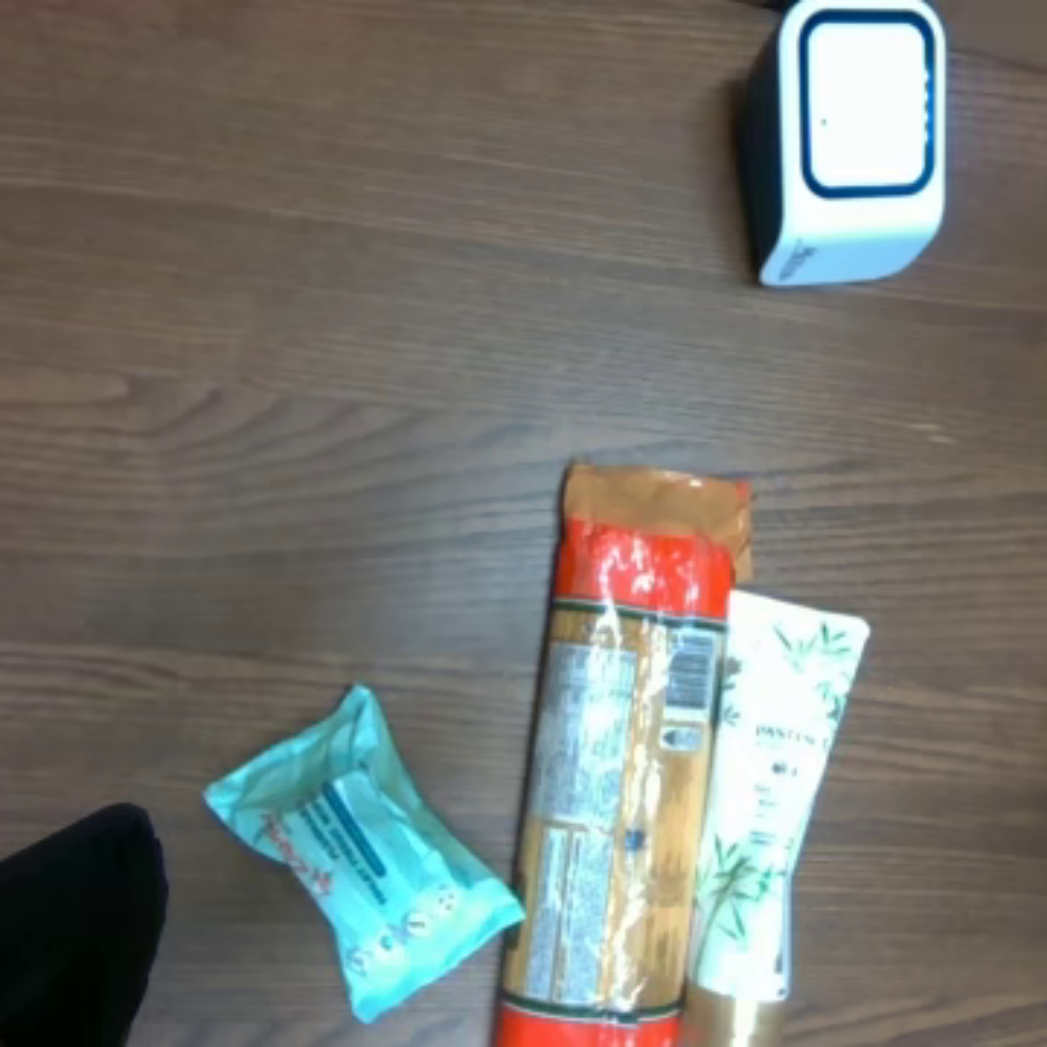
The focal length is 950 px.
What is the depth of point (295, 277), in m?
0.462
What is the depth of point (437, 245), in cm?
48.0
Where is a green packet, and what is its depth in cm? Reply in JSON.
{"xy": [324, 804], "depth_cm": 40.4}
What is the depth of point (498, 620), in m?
0.467
